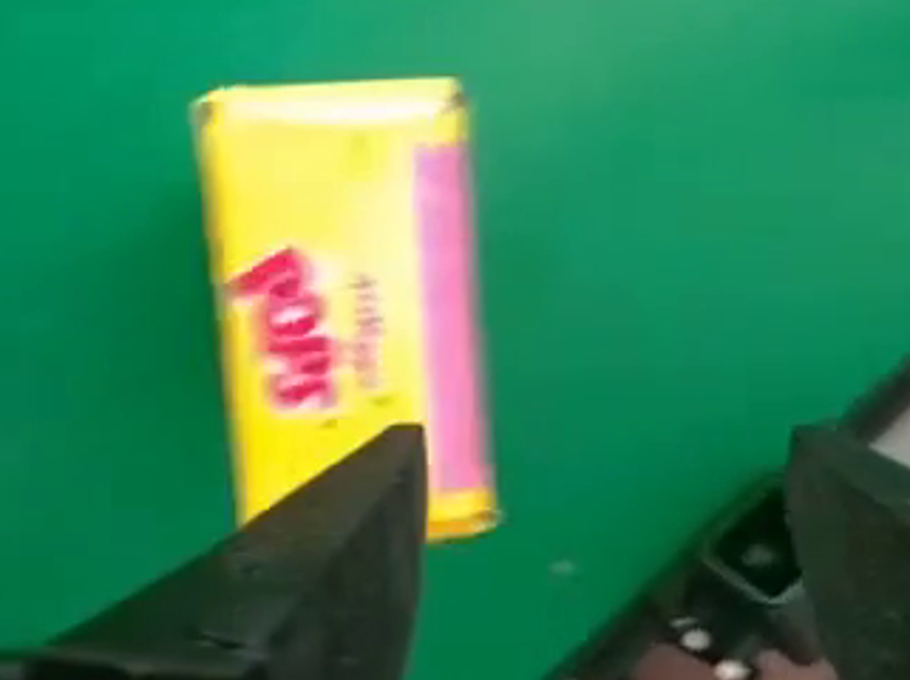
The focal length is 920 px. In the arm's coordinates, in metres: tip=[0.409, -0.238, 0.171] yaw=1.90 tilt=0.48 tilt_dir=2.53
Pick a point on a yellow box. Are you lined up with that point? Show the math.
Yellow box: pixel (344, 296)
Where the gripper would land: (492, 405)
Error right in the picture ≈ -0.023 m
Error up in the picture ≈ 0.019 m
Picture right, in the arm's axes = (cos(yaw), sin(yaw)) = (cos(1.90), sin(1.90)) = (-0.323, 0.946)
Picture up, in the arm's axes = (-sin(yaw), cos(yaw)) = (-0.946, -0.323)
Move = error right * picture right + error up * picture up = -0.023 * (-0.323, 0.946) + 0.019 * (-0.946, -0.323) = (-0.011, -0.028) m
New position = tip + move = (0.409, -0.238) + (-0.011, -0.028) = (0.398, -0.266) m
Length of the move = sqrt((-0.011)^2 + (-0.028)^2) = 0.030 m
Lined up (within 0.02 m)? 0.030 >= 0.02, so no
